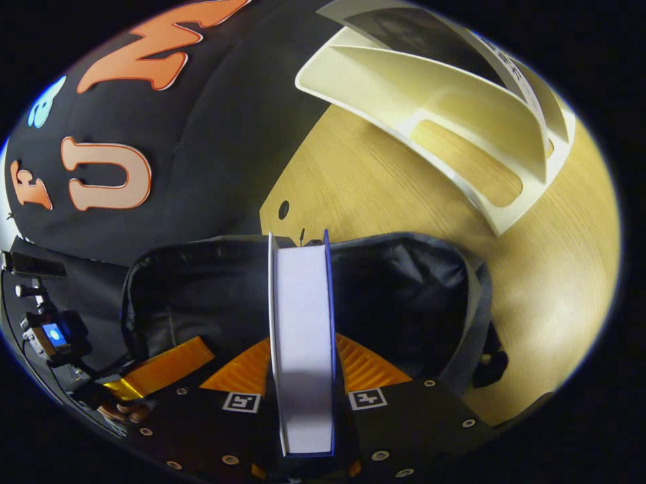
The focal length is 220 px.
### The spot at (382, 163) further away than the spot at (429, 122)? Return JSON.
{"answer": true}

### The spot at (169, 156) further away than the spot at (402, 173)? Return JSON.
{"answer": true}

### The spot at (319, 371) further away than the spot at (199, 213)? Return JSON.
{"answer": false}

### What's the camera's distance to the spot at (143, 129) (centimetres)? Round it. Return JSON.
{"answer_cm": 30}

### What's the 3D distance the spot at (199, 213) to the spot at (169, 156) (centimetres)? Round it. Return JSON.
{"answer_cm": 26}

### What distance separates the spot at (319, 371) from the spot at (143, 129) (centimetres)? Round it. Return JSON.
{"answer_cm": 59}

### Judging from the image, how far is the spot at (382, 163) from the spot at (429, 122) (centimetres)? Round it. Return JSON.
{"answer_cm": 11}

